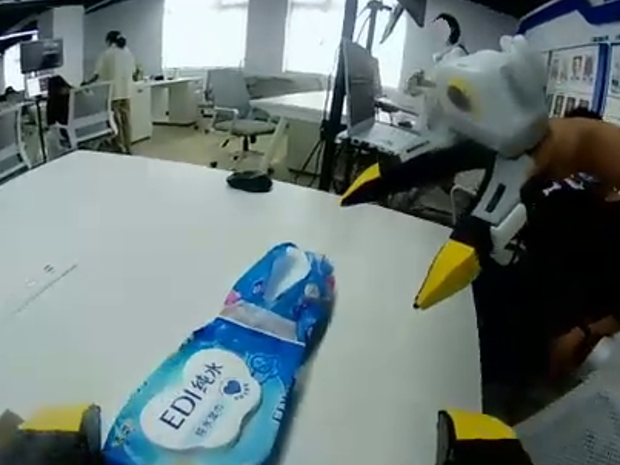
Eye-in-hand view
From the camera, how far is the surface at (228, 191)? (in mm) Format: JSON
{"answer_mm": 657}
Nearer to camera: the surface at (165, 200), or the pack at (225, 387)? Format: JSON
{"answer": "pack at (225, 387)"}
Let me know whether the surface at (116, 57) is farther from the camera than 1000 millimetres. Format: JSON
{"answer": true}
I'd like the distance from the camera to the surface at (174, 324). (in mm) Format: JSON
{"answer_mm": 331}
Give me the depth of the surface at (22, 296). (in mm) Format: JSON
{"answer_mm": 309}
